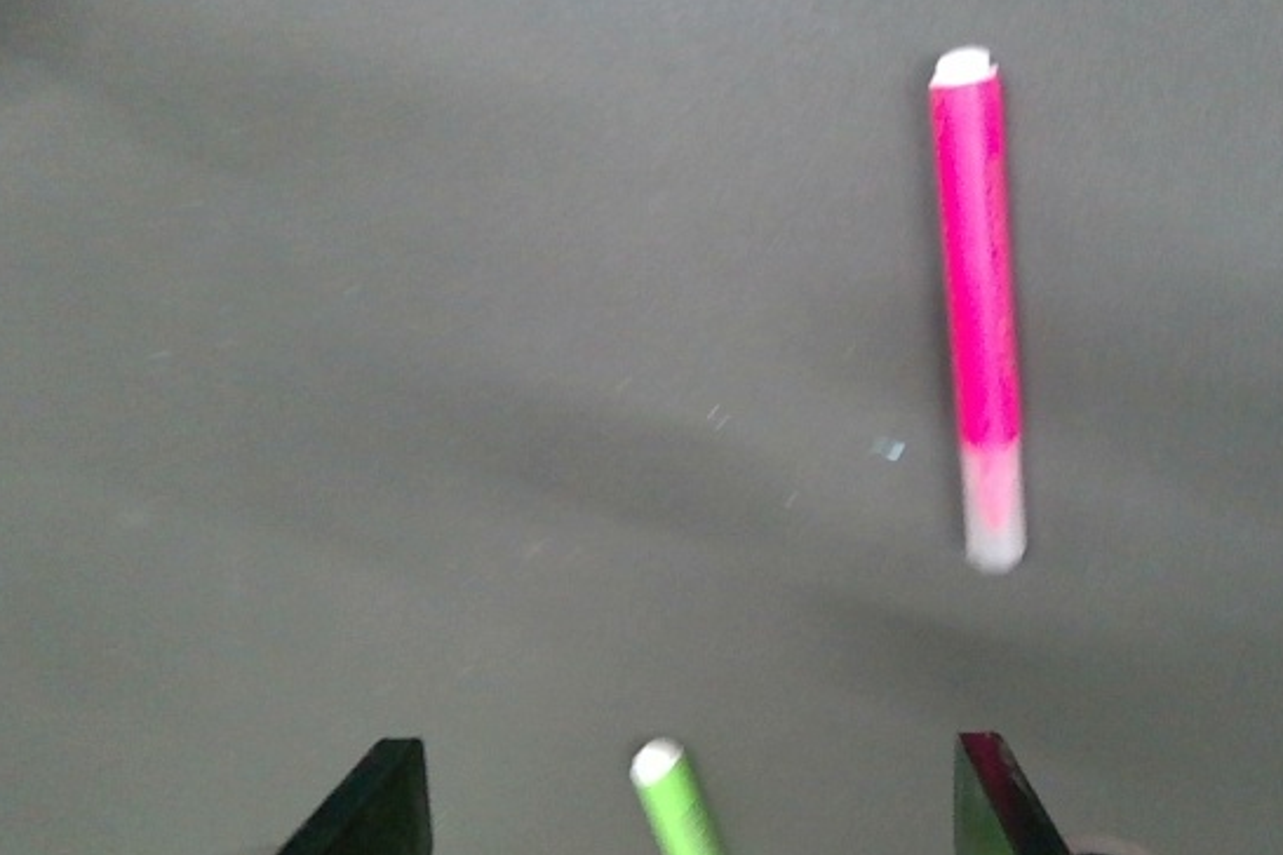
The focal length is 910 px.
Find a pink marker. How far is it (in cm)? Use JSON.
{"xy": [966, 88], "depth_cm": 21.2}
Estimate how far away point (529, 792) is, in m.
0.34
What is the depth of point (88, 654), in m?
0.37
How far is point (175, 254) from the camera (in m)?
0.29
